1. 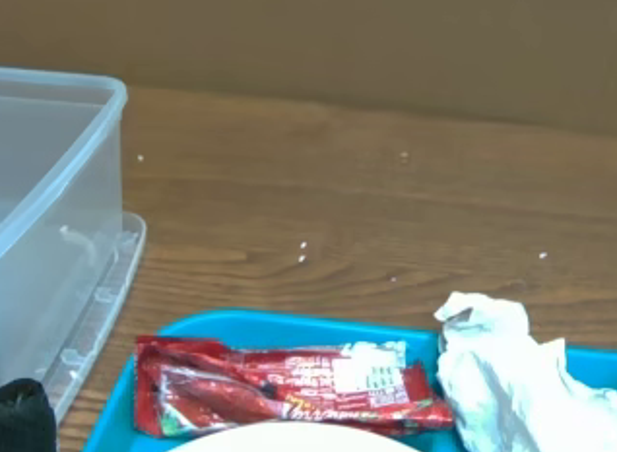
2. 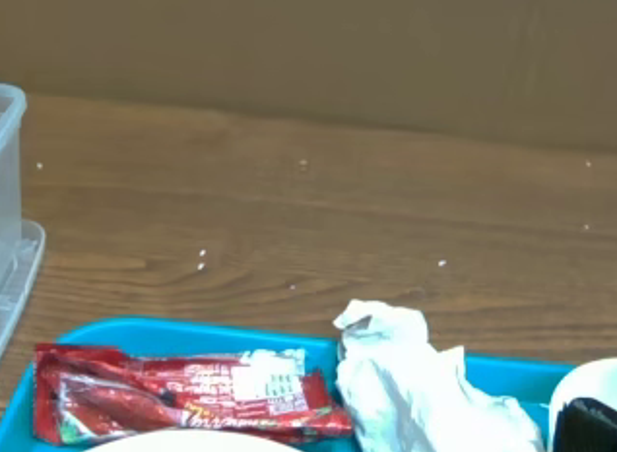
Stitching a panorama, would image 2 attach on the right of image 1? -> yes
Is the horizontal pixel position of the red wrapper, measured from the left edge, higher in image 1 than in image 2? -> yes
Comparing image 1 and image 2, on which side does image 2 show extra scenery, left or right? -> right
